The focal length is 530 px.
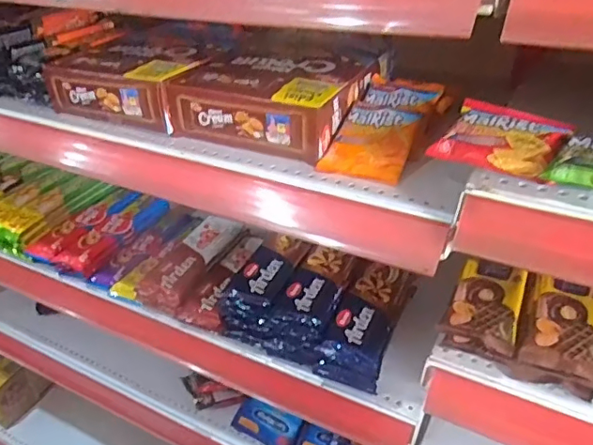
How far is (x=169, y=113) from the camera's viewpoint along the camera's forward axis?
51.0 centimetres

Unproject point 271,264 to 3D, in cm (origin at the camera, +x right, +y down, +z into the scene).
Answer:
(-3.0, 5.0, 62.5)

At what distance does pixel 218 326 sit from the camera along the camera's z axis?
616mm

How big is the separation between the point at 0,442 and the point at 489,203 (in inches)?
45.61

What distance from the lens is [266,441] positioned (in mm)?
728

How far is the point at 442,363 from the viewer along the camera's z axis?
477 mm

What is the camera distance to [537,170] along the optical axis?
375mm

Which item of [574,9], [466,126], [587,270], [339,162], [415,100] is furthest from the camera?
[415,100]

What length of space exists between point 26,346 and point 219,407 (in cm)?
37.7

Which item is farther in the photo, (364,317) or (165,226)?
(165,226)

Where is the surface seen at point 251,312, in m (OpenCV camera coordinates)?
(-0.049, 0.099, 0.578)

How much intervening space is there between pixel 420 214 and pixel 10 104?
50.1 centimetres

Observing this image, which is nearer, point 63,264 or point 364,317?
point 364,317

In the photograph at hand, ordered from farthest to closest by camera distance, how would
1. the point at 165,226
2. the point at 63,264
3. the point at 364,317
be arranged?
the point at 165,226 → the point at 63,264 → the point at 364,317

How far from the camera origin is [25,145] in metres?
0.613

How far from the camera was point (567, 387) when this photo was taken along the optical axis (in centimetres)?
44.2

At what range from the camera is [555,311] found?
1.527 feet

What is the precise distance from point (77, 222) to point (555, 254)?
25.54 inches

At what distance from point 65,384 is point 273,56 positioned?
66.7cm

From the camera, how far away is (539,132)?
1.334 feet

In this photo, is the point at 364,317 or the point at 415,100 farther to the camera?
the point at 364,317

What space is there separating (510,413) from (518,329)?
7.5 cm

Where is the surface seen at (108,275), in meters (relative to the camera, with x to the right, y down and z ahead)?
(-0.266, 0.075, 0.732)
